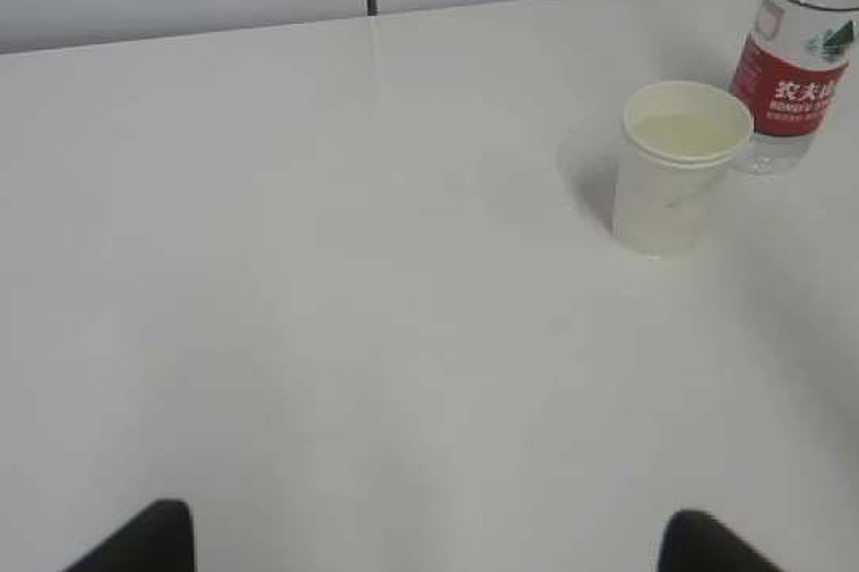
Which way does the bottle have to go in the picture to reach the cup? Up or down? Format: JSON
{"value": "down"}
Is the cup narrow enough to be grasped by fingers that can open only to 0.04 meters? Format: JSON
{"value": false}
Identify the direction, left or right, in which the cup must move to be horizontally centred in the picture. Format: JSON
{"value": "left"}
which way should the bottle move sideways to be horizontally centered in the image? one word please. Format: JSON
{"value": "left"}
